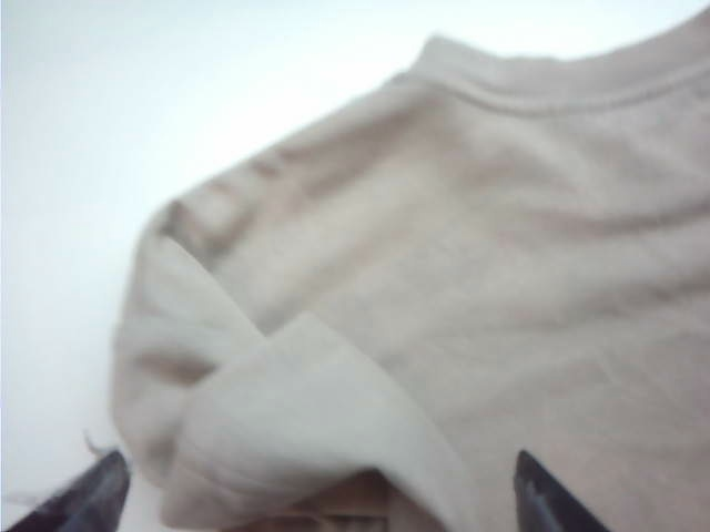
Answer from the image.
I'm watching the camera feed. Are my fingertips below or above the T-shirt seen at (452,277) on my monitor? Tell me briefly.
The fingertips appear below the T-shirt seen at (452,277) in the photo.
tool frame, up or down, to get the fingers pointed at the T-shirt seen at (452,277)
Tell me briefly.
Move down.
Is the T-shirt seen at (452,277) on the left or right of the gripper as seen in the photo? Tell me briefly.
Looks like right.
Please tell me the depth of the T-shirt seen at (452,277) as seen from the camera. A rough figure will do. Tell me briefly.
20cm or so.
